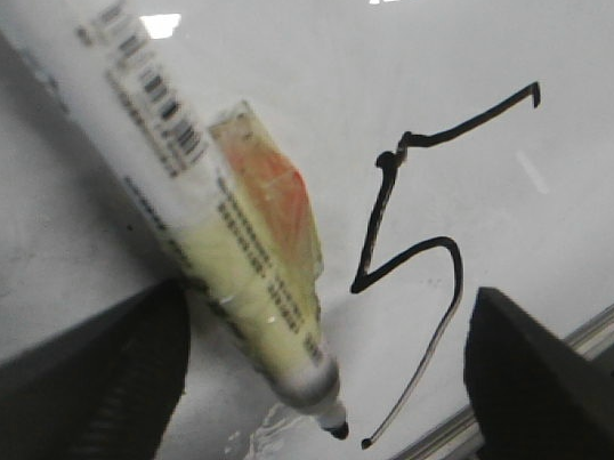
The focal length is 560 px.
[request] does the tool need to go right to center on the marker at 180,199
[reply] no
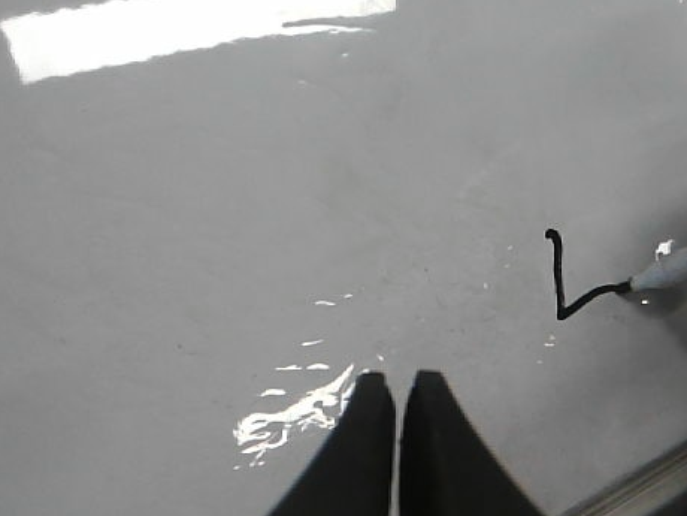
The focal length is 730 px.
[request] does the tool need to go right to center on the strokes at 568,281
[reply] yes
